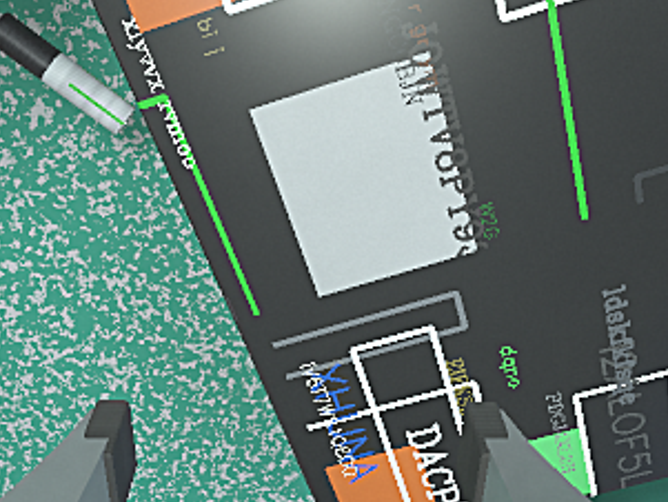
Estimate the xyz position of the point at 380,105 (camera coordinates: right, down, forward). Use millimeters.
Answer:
(11, -35, 177)

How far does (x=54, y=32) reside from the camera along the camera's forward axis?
8.44 inches

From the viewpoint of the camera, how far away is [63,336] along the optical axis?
262mm

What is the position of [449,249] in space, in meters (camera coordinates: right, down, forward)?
(0.031, 0.000, 0.195)

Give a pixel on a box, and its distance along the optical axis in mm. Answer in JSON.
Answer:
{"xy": [453, 138], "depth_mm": 181}

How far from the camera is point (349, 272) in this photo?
19.7cm

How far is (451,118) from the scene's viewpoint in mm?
179

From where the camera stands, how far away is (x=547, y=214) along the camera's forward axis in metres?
0.192

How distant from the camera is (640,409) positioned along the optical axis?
0.733ft

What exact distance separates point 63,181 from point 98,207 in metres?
0.014

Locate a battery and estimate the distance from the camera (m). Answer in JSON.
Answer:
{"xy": [58, 72], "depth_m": 0.210}

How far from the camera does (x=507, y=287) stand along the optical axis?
0.201 metres

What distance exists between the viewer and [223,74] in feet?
0.562
